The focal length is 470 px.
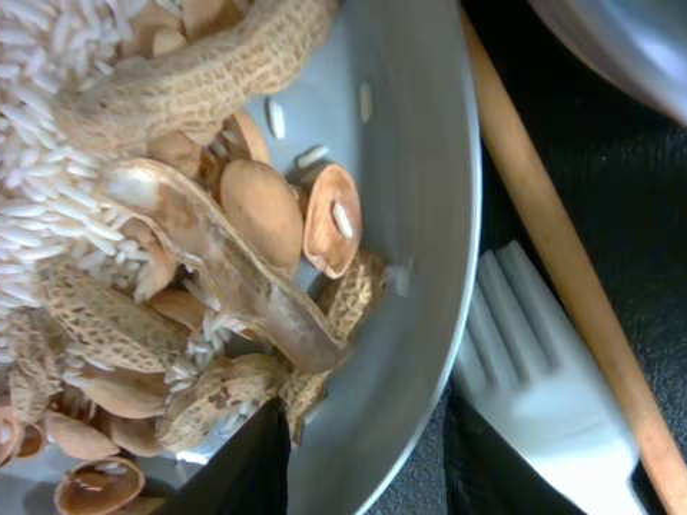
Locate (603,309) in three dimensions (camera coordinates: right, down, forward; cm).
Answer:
(5.2, 1.0, 9.0)

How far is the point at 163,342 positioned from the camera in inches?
3.63

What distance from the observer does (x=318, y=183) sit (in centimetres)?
8.5

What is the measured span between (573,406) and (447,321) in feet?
0.128

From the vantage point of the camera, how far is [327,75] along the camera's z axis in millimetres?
83

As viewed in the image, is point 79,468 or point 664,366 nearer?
point 664,366

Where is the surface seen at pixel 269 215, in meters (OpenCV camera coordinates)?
(-0.013, -0.008, 0.084)

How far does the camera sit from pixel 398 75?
78 millimetres

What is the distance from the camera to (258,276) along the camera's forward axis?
8.5 centimetres

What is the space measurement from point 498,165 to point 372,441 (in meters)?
0.060

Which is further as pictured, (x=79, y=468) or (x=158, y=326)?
(x=79, y=468)

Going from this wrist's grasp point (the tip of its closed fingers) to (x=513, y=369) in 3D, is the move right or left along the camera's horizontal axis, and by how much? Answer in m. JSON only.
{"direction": "right", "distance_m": 0.031}

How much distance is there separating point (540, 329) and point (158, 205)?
76mm

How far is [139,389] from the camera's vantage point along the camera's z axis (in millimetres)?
98

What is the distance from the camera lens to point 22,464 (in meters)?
0.115

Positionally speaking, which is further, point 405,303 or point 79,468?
point 79,468

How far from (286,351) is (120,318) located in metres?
0.031

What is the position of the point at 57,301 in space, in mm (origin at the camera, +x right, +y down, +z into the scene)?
(-52, 8, 88)

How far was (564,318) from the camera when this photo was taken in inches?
3.65

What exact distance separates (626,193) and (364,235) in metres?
0.051

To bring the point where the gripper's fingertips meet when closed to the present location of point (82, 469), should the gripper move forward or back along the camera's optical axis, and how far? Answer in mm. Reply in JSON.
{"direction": "forward", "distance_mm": 19}

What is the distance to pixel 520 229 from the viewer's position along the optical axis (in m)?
0.091

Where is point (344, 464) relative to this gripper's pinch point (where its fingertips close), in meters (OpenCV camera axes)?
(-0.005, 0.010, 0.003)

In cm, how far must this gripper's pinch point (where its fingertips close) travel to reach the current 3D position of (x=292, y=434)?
1.5

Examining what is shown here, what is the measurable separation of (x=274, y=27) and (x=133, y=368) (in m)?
0.069
